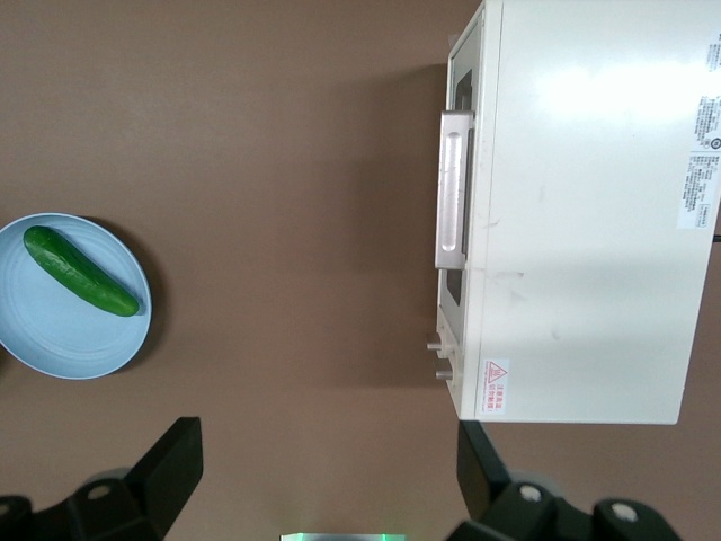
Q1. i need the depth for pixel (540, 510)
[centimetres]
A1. Around 8.9 cm.

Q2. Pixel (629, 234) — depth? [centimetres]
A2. 35.7 cm, roughly.

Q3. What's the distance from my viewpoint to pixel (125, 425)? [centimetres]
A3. About 63.0 cm.

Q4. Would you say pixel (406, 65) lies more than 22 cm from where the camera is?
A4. yes

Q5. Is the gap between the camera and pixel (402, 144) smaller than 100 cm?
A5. yes

